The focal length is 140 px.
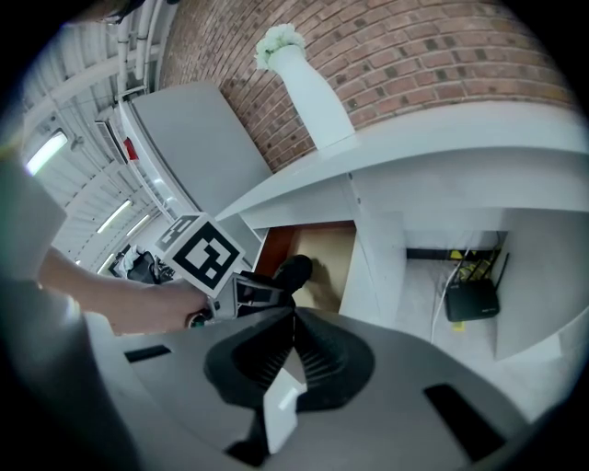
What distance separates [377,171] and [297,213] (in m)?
0.137

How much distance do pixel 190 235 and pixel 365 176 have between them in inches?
7.35

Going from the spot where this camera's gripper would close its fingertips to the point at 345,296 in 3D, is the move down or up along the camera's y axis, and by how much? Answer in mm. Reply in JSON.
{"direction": "down", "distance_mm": 31}

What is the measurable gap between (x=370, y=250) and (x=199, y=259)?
21.9 cm

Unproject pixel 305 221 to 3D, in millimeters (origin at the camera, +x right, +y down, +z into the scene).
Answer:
(16, -28, 233)

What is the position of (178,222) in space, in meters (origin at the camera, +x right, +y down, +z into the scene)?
(-0.139, -0.019, 0.136)

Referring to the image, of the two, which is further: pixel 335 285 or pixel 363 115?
pixel 363 115

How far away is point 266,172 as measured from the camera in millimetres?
791

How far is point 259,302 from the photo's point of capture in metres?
0.185

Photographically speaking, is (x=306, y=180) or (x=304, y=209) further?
(x=304, y=209)

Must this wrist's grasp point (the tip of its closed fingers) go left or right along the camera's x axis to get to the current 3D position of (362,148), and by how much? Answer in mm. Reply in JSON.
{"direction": "right", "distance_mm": 43}

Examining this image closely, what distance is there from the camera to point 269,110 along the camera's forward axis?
59.3 cm

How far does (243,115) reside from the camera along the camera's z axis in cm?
67.6

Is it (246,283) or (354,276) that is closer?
(246,283)

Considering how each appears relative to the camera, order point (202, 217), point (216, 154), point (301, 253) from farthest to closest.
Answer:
point (216, 154), point (301, 253), point (202, 217)

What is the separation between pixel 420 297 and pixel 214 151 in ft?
4.142

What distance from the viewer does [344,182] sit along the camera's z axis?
143mm

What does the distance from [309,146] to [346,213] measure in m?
0.656

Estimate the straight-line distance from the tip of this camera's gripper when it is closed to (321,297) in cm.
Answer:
23.9

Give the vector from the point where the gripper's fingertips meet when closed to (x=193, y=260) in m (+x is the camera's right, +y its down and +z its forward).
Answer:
(-0.088, -0.032, 0.005)

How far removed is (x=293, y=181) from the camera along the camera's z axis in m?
0.107

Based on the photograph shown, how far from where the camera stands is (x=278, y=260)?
1.443ft

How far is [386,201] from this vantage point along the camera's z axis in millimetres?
136

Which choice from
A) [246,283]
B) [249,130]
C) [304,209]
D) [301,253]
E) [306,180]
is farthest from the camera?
[249,130]

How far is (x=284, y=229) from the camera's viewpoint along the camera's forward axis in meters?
0.455

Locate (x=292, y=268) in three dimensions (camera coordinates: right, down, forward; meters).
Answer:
(-0.007, 0.068, 0.306)

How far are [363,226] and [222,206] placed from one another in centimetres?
64.1
